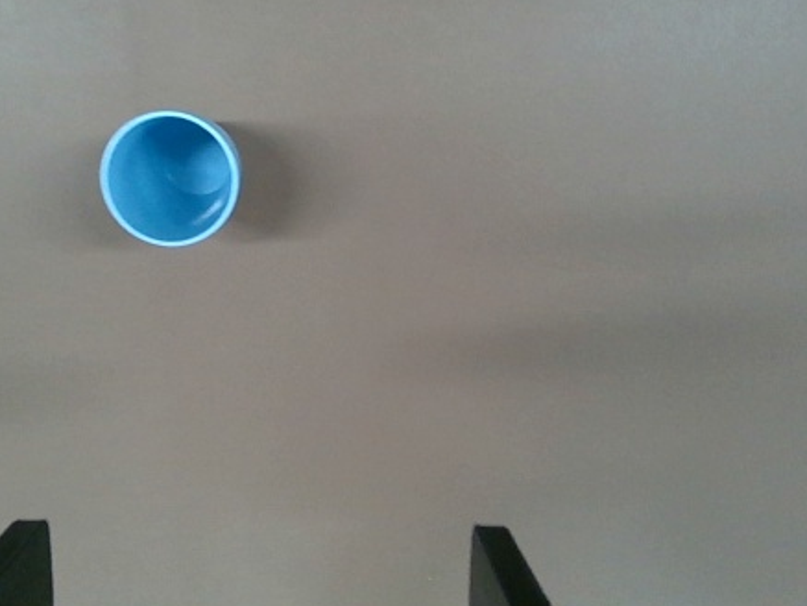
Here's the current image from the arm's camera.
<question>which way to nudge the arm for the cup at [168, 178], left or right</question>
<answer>left</answer>
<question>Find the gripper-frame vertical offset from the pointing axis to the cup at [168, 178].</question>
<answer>0.091 metres up</answer>
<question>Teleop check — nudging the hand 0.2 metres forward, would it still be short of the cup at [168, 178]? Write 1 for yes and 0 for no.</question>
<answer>1</answer>
